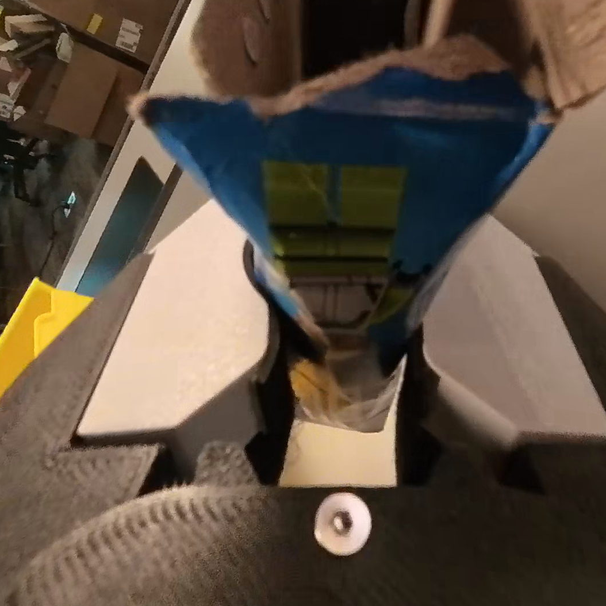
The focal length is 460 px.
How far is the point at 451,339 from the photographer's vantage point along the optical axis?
7.7 centimetres

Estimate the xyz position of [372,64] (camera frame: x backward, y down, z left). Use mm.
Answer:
(-43, -25, -7)

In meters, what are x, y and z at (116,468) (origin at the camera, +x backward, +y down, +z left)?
(-0.067, 0.019, 0.023)

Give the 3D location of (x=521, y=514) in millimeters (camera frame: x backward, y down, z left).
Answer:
(-55, 22, -24)

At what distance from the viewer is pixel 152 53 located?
246.9 cm

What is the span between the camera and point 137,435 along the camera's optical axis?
70 mm

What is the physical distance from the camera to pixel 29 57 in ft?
7.421

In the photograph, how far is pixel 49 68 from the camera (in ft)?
7.730

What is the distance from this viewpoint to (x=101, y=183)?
2600 mm

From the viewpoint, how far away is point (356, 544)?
5.7 centimetres

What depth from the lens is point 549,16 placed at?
1.78 inches

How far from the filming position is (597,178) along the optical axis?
0.533ft
